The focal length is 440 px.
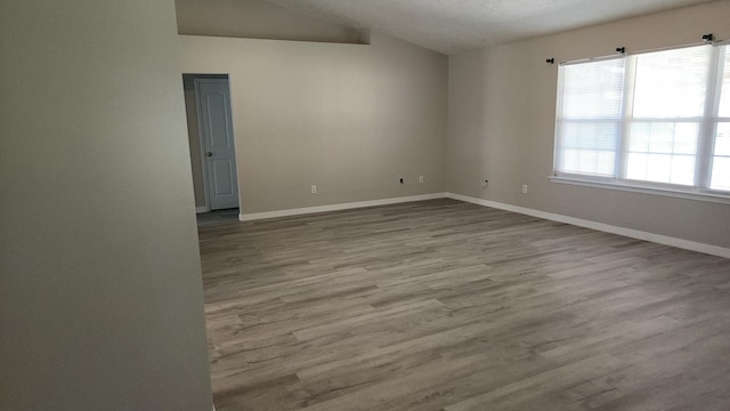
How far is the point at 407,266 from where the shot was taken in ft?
13.5

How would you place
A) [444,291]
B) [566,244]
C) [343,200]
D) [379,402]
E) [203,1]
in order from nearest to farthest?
[379,402] → [444,291] → [566,244] → [203,1] → [343,200]

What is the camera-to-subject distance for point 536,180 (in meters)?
6.20

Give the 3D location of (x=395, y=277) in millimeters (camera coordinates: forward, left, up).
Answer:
(3816, -263, -630)

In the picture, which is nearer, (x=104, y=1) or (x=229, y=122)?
(x=104, y=1)

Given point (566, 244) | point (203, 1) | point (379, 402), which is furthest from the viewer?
point (203, 1)

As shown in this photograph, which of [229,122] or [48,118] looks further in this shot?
[229,122]

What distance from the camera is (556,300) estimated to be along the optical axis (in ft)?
10.6

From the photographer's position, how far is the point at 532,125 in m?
6.15

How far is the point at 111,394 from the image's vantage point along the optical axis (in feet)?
4.17

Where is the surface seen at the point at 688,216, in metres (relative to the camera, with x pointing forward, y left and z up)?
(4.47, -3.29, -0.11)

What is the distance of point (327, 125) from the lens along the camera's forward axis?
677 cm

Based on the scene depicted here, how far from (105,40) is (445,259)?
362cm

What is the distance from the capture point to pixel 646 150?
483cm

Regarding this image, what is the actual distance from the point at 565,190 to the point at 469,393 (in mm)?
4371

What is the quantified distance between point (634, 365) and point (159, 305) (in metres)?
2.38

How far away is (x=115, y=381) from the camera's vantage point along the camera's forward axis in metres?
1.28

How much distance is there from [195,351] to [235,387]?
2.52 feet

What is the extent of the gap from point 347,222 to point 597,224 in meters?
3.19

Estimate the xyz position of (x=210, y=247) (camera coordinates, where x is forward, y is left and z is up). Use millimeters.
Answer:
(5000, 1761, -474)

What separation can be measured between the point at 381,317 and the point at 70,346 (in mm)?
2127

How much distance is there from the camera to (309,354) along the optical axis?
8.39 feet

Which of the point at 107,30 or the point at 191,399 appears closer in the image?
the point at 107,30
